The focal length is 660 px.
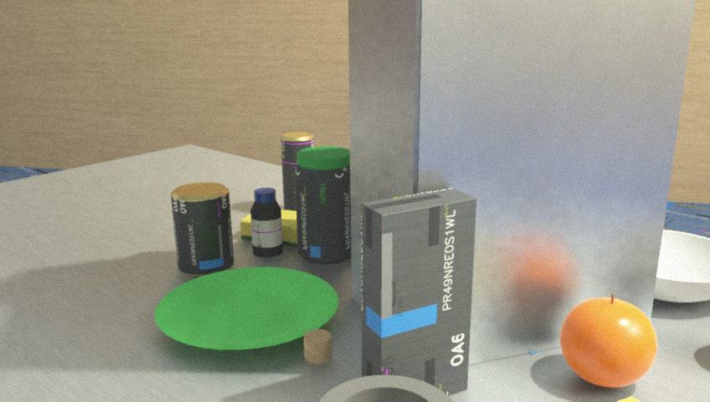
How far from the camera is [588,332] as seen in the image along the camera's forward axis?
58.3 cm

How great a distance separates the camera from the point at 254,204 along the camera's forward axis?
0.902 metres

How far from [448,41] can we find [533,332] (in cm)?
30.7

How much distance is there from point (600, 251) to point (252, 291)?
0.402m

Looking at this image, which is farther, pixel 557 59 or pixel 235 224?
pixel 235 224

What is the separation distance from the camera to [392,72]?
0.592 m

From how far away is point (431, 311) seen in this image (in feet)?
1.836

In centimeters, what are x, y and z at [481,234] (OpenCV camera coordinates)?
(11.6, 3.1, 60.5)

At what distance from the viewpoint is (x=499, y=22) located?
550mm

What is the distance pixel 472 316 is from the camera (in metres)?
0.630

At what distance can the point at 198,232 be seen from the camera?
828 millimetres

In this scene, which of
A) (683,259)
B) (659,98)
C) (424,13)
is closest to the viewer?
(424,13)

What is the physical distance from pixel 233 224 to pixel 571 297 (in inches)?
22.27

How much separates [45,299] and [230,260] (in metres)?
0.227

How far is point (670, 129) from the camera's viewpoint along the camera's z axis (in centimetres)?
64.0

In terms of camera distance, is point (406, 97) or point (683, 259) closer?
point (406, 97)

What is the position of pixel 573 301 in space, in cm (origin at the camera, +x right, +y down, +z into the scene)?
(22.2, 10.1, 66.4)
